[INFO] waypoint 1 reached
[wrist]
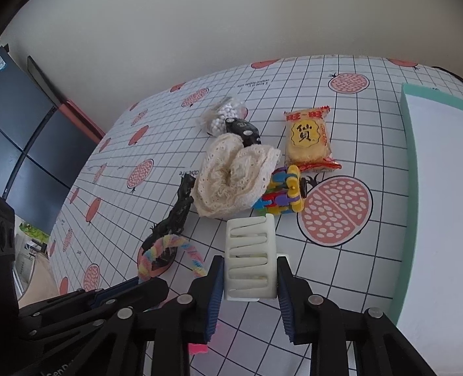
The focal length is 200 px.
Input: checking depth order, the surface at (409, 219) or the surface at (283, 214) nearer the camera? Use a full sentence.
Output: Between the surface at (409, 219) and the surface at (283, 214), the one closer to the camera is the surface at (409, 219).
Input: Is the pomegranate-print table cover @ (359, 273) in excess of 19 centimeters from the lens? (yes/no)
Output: No.
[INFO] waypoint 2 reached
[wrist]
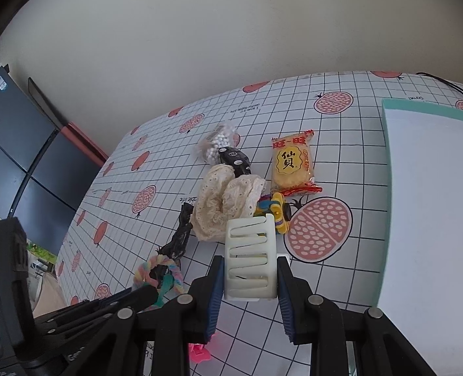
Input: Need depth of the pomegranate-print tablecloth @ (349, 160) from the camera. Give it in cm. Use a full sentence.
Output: The distance from the camera to the pomegranate-print tablecloth @ (349, 160) is 19.7 centimeters.
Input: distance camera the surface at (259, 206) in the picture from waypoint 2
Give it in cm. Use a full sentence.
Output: The distance between the lens and the surface at (259, 206) in the picture from waypoint 2 is 17.6 centimeters.
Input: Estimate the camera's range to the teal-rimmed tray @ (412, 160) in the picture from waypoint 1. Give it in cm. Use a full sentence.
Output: The camera is separated from the teal-rimmed tray @ (412, 160) in the picture from waypoint 1 by 12.1 centimeters.
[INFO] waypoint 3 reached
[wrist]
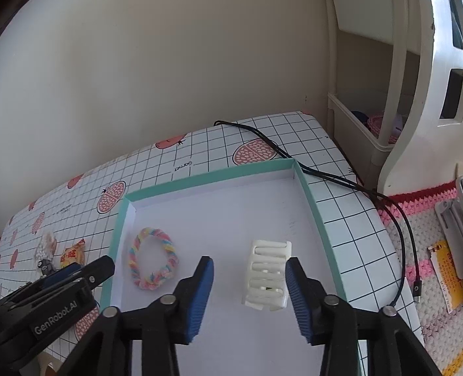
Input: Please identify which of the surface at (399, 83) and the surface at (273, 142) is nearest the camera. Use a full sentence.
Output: Of the surface at (399, 83) and the surface at (273, 142), the camera is closer to the surface at (399, 83).
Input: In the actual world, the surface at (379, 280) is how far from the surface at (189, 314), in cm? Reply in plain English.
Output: Straight-line distance, the surface at (379, 280) to the surface at (189, 314): 17.7 centimeters.
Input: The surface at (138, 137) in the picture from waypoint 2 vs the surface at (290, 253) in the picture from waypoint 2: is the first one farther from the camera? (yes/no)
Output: Yes.
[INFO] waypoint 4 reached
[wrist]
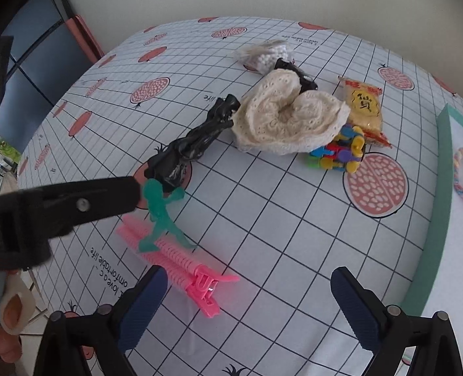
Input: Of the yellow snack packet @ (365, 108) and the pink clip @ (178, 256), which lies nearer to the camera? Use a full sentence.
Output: Out of the yellow snack packet @ (365, 108) and the pink clip @ (178, 256), closest to the camera is the pink clip.
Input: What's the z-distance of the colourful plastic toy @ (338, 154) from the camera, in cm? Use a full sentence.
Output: The colourful plastic toy @ (338, 154) has a depth from the camera of 12.7 centimeters.
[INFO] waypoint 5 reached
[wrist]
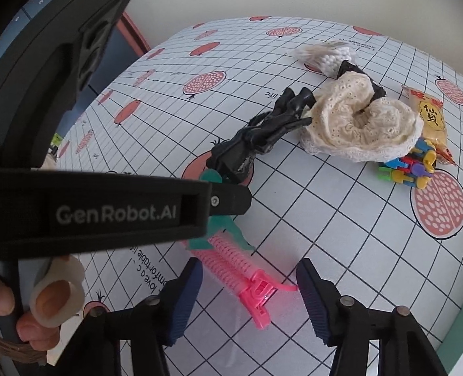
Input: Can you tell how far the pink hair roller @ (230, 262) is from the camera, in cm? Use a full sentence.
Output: Relative to the camera, the pink hair roller @ (230, 262) sits at a depth of 11.1 centimeters.
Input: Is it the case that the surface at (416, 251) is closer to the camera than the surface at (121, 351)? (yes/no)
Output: Yes.
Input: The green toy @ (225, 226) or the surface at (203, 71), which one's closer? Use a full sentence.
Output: In the depth comparison of the surface at (203, 71) and the green toy @ (225, 226), the closer one is the green toy @ (225, 226).
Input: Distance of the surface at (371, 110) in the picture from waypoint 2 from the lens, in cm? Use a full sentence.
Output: From the lens, the surface at (371, 110) in the picture from waypoint 2 is about 22.2 centimeters away.
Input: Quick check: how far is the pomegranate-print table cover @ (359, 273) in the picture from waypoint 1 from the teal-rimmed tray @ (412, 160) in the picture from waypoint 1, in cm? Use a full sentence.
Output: A straight line from the pomegranate-print table cover @ (359, 273) in the picture from waypoint 1 to the teal-rimmed tray @ (412, 160) in the picture from waypoint 1 would be 10.8 centimeters long.
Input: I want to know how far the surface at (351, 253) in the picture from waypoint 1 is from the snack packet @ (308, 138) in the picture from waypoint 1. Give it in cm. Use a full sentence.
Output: A string stretched from the surface at (351, 253) in the picture from waypoint 1 to the snack packet @ (308, 138) in the picture from waypoint 1 would measure 10.9 centimeters.
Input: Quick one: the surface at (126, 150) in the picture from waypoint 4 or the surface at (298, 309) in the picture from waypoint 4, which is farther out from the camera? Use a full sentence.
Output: As for the surface at (298, 309) in the picture from waypoint 4 and the surface at (126, 150) in the picture from waypoint 4, the farther away is the surface at (126, 150) in the picture from waypoint 4.
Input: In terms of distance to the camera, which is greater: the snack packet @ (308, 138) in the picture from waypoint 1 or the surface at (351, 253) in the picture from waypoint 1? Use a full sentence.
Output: Of the snack packet @ (308, 138) in the picture from waypoint 1 and the surface at (351, 253) in the picture from waypoint 1, the one sitting further away is the snack packet @ (308, 138) in the picture from waypoint 1.
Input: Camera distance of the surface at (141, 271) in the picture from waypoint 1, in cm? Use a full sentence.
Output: The distance between the lens and the surface at (141, 271) in the picture from waypoint 1 is 14.3 centimeters.
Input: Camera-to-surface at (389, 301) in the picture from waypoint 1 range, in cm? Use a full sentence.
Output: The camera is separated from the surface at (389, 301) in the picture from waypoint 1 by 9.3 centimeters.
